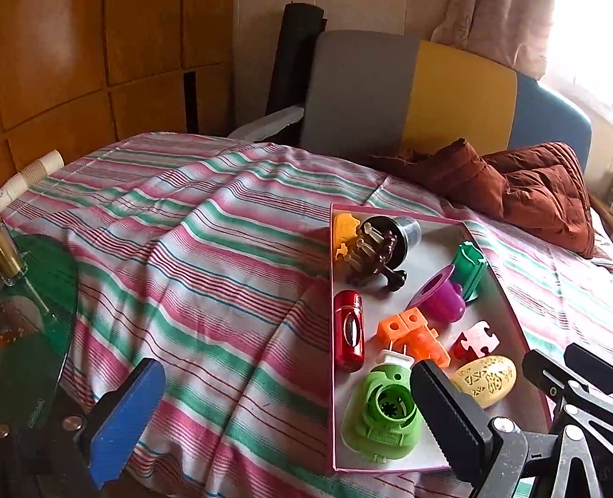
Find the real distance, not the image one, between the spot at pixel <489, 131> and the spot at pixel <320, 52>. I need it in cm. Digits only.

66.2

Camera distance of the spot at pixel <314, 357>? I need it in cm. Digits only.

22.7

Which is the closer of the two, the spot at pixel <100, 106> or the spot at pixel <165, 325>?

spot at pixel <165, 325>

Could you tell me how far apart the spot at pixel <100, 106> and the spot at pixel <137, 485> really are? I need it in cm. Digits only.

98.8

How distant is the spot at pixel <165, 325> from the spot at pixel <427, 293>? I need it in cm. Digits only.

23.5

If you measured from the camera, would the spot at pixel <489, 131> or the spot at pixel <137, 485> be closer?

spot at pixel <137, 485>

How far into the scene is the spot at pixel <427, 293>, counting from the camera? I need it in cm. Digits only.

24.6

